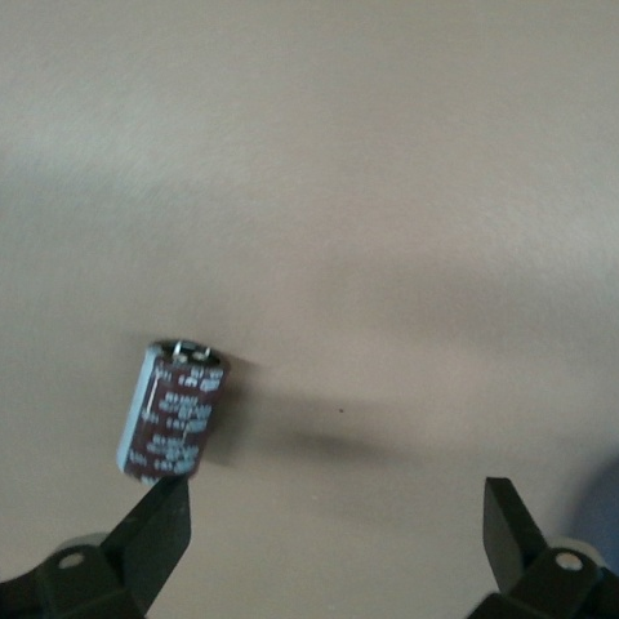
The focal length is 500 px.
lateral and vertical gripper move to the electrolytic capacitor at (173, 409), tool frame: Left 6 cm, then up 3 cm
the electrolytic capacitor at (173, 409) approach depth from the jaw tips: 1 cm
